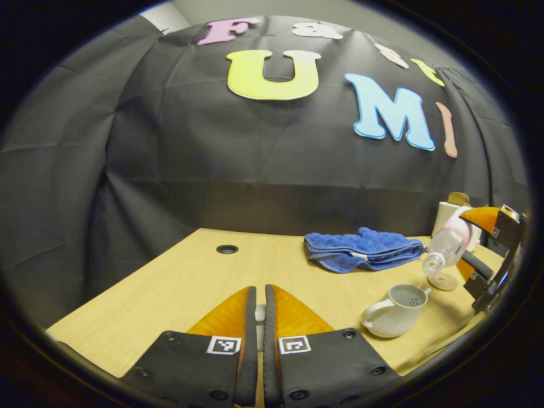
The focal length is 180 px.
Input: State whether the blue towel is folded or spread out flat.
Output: Folded
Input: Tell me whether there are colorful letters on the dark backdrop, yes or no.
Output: Yes, there are colorful letters on the dark backdrop.
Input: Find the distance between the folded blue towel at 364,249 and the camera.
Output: I'd estimate 0.404 meters.
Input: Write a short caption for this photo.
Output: A robot gripper holds a clear bottle near a pale mug on a wooden table, with a blue towel behind.
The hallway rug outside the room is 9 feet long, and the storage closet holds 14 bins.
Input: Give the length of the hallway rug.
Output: The hallway rug is 9 feet long.
